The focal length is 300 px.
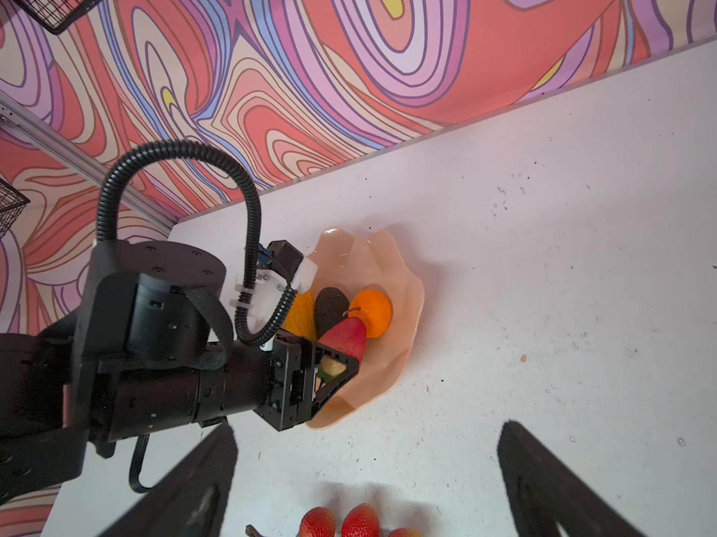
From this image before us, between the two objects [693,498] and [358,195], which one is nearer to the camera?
[693,498]

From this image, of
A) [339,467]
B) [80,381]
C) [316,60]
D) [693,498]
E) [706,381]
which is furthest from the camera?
[316,60]

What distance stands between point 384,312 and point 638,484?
10.59 inches

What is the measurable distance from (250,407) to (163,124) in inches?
24.68

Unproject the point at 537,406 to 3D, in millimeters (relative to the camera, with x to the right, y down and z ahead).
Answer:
(181, 130, 301)

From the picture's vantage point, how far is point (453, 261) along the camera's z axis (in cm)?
41.5

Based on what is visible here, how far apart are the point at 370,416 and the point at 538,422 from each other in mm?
182

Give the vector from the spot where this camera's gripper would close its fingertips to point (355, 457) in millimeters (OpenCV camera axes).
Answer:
(-4, 159, 263)

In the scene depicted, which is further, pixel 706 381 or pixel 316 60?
pixel 316 60

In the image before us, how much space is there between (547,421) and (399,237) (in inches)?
11.34

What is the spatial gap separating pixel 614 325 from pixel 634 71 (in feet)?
1.21

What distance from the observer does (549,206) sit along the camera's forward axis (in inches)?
15.33

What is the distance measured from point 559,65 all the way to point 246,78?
519 mm

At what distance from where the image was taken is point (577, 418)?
0.930 ft

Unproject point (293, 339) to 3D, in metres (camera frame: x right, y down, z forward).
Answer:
(-0.058, 0.059, 0.272)

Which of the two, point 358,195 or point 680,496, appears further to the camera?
point 358,195

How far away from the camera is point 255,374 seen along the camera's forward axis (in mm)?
250

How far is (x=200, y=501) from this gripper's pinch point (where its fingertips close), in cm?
4.4

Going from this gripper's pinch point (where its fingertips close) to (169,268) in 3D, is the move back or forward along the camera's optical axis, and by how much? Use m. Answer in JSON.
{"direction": "forward", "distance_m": 0.084}

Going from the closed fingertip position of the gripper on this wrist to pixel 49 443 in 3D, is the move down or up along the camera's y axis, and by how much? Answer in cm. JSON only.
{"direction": "down", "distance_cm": 3.4}

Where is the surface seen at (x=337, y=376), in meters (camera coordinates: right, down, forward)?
(-0.021, 0.102, 0.306)

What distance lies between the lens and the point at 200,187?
2.511 ft

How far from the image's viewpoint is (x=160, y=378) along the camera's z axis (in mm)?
203

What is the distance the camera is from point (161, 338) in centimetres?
17.5

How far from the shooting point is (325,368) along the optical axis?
0.30 meters

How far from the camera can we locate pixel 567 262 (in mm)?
350

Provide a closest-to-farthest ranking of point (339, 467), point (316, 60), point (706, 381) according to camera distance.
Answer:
point (706, 381), point (339, 467), point (316, 60)
